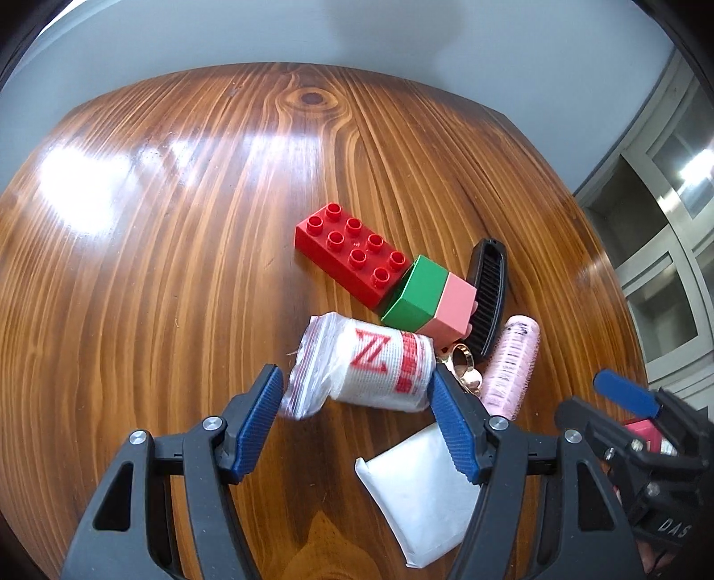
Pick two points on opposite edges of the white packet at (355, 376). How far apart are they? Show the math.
Real size ≈ 5.8 cm
Endpoints: (296, 361), (426, 395)
Apparent size = √((426 - 296)² + (395 - 361)²) = 134 px
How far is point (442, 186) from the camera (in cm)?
23.0
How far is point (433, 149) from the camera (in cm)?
26.3
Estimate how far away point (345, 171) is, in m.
0.209
